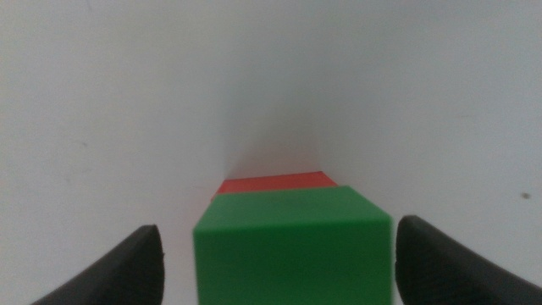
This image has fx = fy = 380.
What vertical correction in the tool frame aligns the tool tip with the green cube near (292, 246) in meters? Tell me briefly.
0.019 metres up in the wrist view.
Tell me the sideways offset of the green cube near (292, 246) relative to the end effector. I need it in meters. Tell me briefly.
I'd say 0.001 metres to the right.
